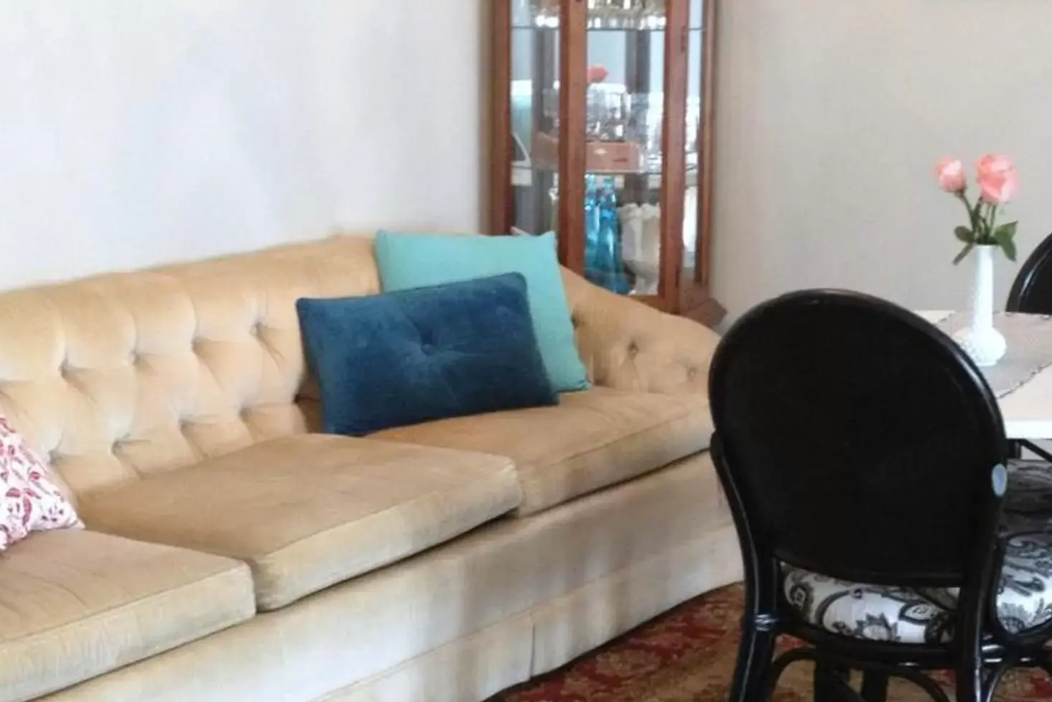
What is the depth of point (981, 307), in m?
3.043
